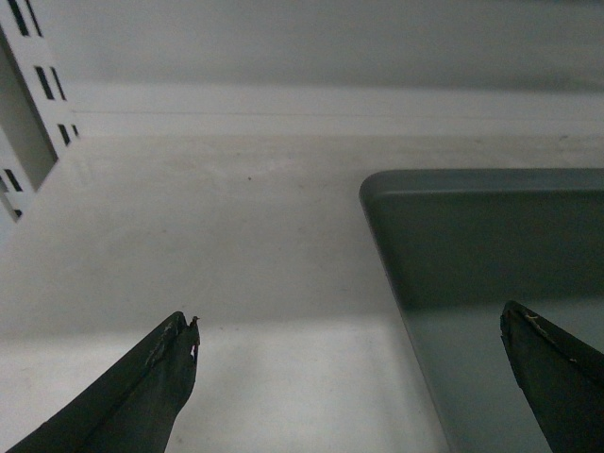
The spot at pixel (284, 365) — depth?
1. 66 cm
2. 36 cm
3. 11 cm
4. 19 cm
4. 19 cm
The spot at pixel (336, 327) — depth?
1. 21 cm
2. 14 cm
1. 21 cm
The spot at pixel (569, 389) — depth?
1. 4 cm
2. 8 cm
2. 8 cm
